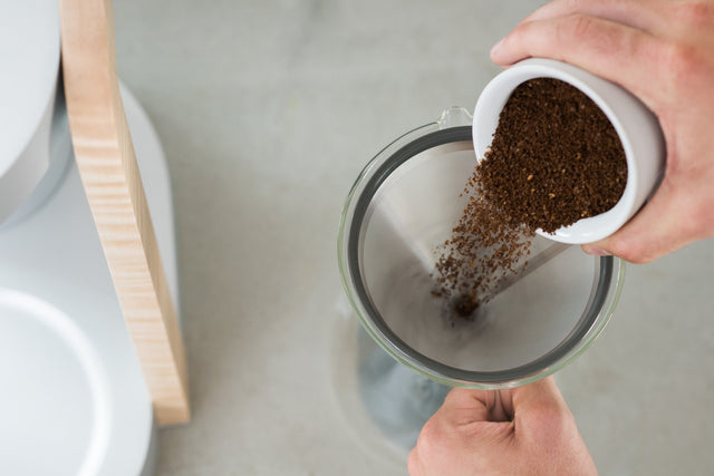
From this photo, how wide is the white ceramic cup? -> 6.8 cm.
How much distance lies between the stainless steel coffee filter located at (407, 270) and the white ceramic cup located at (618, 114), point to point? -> 14.7 cm.
